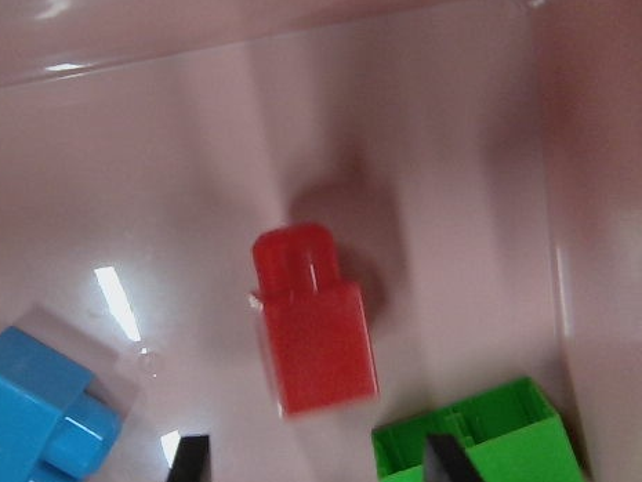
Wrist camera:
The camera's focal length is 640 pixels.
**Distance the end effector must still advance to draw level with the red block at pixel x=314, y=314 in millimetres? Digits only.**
37

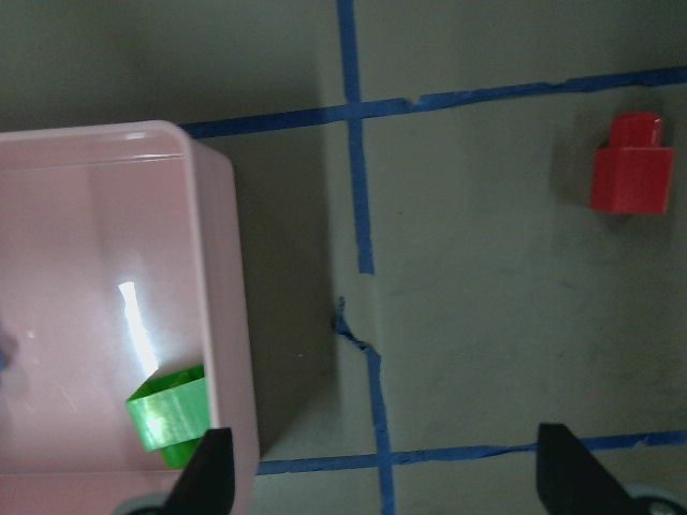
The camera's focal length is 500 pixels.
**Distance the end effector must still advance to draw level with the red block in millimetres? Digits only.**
132

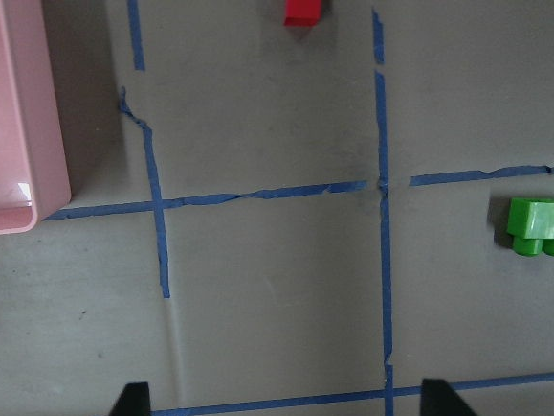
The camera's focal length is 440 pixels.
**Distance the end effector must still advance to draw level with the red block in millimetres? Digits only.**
269

